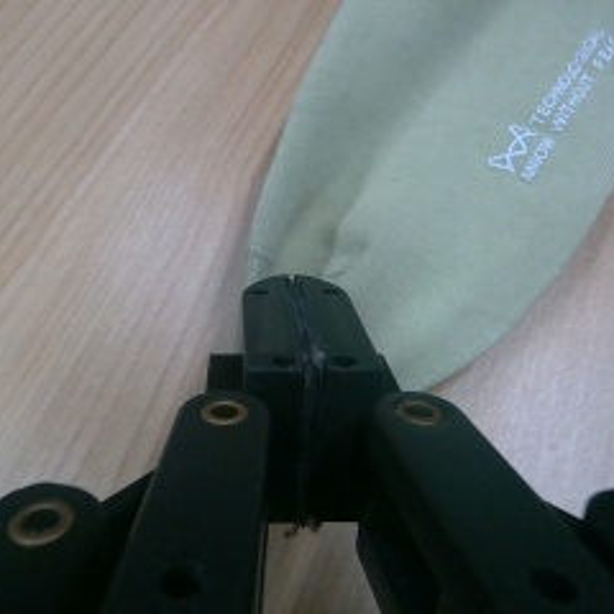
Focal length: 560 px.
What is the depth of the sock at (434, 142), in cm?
12.2
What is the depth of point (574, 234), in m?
0.12
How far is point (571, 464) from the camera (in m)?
0.10
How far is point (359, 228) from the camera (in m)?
0.11
